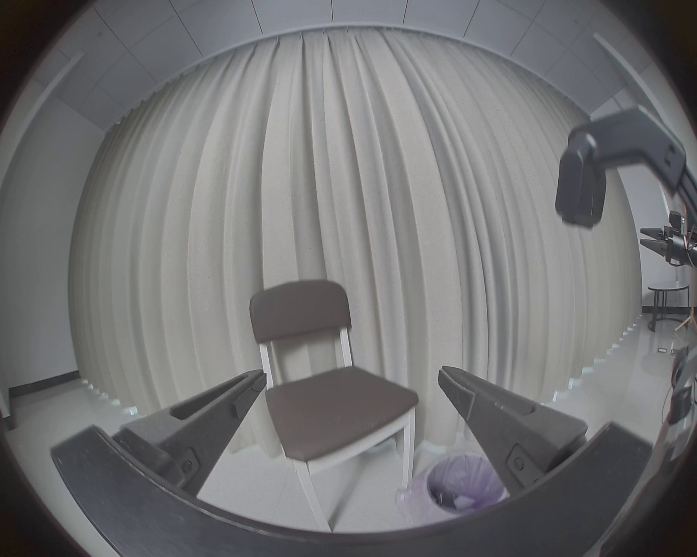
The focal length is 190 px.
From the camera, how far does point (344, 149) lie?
0.707 meters

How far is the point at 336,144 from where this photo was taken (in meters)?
0.710

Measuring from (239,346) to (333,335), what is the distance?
395 mm

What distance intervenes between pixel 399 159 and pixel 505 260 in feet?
1.954

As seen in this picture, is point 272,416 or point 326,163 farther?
point 326,163

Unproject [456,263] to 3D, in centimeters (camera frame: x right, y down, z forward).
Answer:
(39.2, -5.8, 61.1)

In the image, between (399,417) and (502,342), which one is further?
(502,342)

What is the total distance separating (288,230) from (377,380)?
2.165 feet

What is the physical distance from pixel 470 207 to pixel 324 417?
0.850 metres

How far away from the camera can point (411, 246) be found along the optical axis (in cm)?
66.4

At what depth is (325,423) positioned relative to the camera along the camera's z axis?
15.03 inches

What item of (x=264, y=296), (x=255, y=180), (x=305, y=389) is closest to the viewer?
(x=305, y=389)

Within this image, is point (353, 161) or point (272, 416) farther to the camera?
point (353, 161)

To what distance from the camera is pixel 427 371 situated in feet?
2.224

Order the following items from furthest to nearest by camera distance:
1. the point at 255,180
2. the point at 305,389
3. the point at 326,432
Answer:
the point at 255,180
the point at 305,389
the point at 326,432

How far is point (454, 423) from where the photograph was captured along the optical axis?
0.595 meters

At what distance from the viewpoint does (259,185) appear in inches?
28.91

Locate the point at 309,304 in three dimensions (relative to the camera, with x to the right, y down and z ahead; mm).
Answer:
(-148, 98, 709)

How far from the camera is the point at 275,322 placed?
0.630 metres

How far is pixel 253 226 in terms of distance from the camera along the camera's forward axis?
2.317 ft

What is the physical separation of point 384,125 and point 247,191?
0.660 meters

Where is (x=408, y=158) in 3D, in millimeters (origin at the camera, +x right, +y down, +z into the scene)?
(264, -522, 700)

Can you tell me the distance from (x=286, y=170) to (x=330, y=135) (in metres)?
0.258
